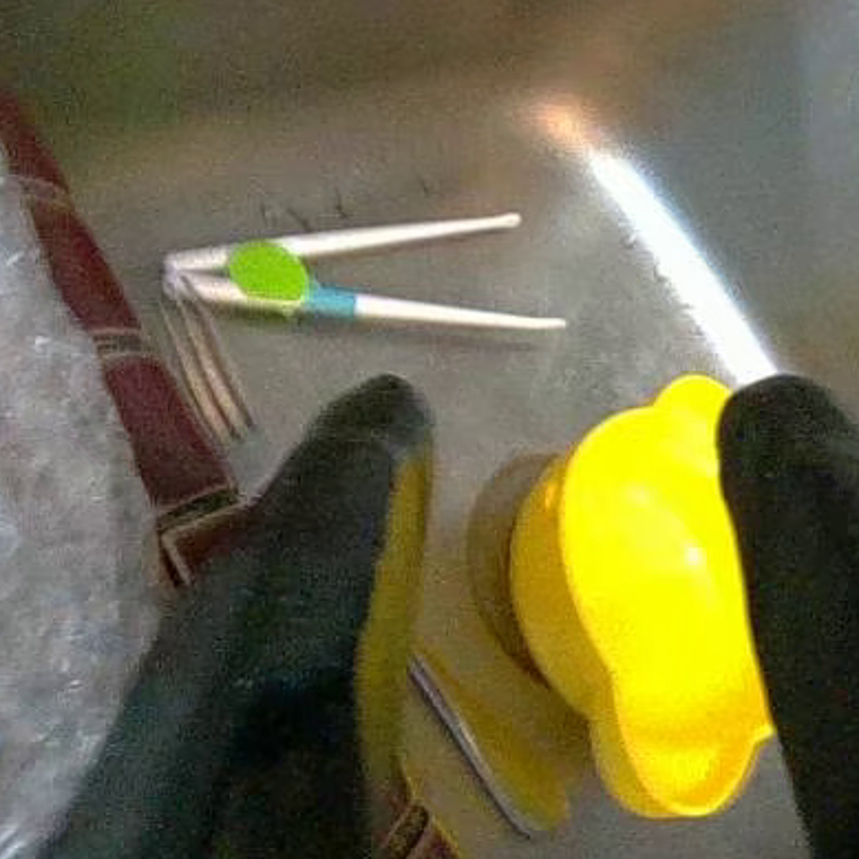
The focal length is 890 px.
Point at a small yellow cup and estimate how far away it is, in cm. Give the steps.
Pixel: (623, 559)
Endpoints: (610, 418), (662, 816)
Apparent size = sqrt((662 - 610)**2 + (816 - 418)**2) = 401 px
Actual size ~ 11.9 cm
Depth = focal length * actual size / apparent size = 890 * 11.9 / 401 = 26.4 cm
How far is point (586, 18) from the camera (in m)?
0.35
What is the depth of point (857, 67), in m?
0.33
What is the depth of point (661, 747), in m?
0.26
